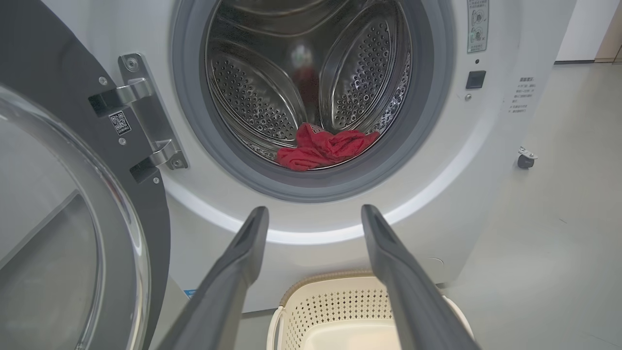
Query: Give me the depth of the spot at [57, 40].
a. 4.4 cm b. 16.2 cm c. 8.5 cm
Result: b
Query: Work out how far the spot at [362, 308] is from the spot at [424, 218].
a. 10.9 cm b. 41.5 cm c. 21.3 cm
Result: c
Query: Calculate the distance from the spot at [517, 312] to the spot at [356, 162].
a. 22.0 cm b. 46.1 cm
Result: b
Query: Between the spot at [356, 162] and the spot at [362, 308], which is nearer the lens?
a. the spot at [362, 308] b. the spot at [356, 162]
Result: b
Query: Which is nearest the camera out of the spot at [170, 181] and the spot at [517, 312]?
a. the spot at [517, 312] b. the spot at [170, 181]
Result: b
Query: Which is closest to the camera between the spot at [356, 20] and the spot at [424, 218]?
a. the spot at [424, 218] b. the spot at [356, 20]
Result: a
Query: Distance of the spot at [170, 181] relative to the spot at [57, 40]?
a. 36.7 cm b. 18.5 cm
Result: b
